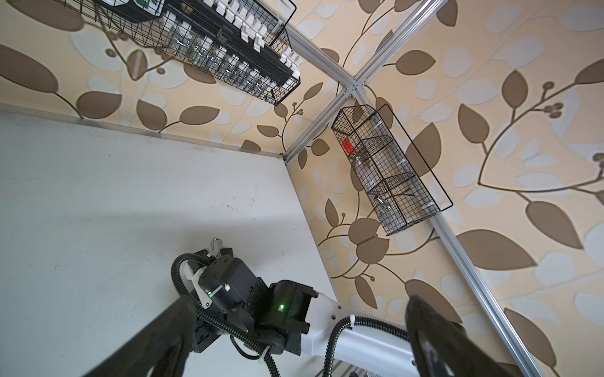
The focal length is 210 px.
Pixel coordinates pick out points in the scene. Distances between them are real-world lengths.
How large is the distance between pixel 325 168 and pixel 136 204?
63.5 centimetres

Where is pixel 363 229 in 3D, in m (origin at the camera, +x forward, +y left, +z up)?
(0.763, -0.225, -0.139)

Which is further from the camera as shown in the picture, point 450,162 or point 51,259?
point 450,162

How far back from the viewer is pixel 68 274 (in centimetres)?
36.6

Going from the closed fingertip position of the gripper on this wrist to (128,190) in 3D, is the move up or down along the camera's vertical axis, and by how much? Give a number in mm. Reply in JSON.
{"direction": "up", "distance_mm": 45}

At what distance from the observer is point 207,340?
1.182ft

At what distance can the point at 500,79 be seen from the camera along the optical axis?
524 mm

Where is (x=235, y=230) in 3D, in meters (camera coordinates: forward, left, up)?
(0.622, 0.195, -0.117)

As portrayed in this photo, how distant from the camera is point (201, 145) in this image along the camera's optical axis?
0.695 metres

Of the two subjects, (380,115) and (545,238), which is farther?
(380,115)

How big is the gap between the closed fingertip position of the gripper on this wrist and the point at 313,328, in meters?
0.217

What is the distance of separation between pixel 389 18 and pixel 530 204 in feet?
1.931

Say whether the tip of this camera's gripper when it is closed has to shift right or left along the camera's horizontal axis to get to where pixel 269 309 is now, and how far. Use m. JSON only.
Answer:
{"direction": "left", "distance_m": 0.046}

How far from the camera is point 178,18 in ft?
1.014

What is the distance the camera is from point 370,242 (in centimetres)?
74.3

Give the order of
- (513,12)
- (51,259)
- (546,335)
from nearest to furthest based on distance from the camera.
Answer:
1. (51,259)
2. (546,335)
3. (513,12)

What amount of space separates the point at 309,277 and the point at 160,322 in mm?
686

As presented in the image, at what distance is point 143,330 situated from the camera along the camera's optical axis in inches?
2.88

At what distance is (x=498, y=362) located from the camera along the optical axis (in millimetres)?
505

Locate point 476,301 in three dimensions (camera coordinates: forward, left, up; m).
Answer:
(0.545, -0.454, -0.274)

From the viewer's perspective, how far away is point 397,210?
1.863 feet

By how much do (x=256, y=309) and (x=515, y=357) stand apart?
1.998 feet

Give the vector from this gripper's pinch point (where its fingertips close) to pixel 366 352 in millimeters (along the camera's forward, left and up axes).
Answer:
(162, -79, -136)

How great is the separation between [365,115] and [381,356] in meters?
0.656

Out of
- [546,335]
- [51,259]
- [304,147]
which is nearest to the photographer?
[51,259]

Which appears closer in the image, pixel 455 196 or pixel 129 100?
pixel 129 100

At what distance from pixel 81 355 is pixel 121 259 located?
0.144 m
